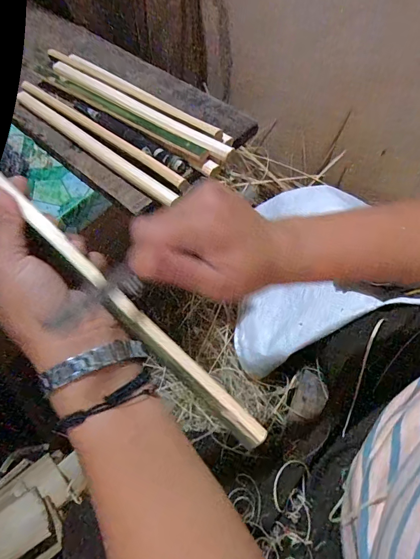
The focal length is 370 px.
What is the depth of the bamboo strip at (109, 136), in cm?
47.7
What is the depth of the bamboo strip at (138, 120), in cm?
48.4
